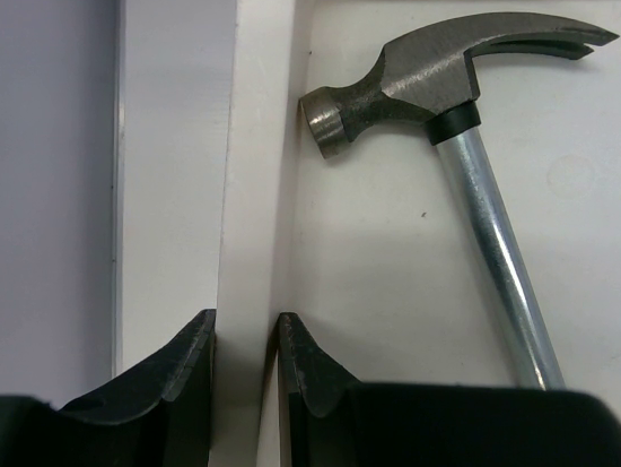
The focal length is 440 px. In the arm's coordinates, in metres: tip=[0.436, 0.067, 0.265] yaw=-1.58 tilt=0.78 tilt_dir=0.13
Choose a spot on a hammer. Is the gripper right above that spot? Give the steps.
Hammer: at (420, 83)
Going straight down, the gripper lands at: (244, 321)
Error right in the image ≈ 0.051 m
Error up in the image ≈ 0.070 m
Image right, in the arm's axes = (cos(yaw), sin(yaw)) = (cos(-1.58), sin(-1.58)) = (-0.009, -1.000)
Image up, in the arm's axes = (-sin(yaw), cos(yaw)) = (1.000, -0.009)
Move = error right · image right + error up · image up = 0.051 · (-0.009, -1.000) + 0.070 · (1.000, -0.009) = (0.070, -0.052) m
New position = tip + move = (0.436, 0.067) + (0.070, -0.052) = (0.506, 0.015) m
Distance to move = √(0.070² + (-0.052)²) = 0.087 m
Lined up (within 0.02 m)? 0.087 ≥ 0.02, so no
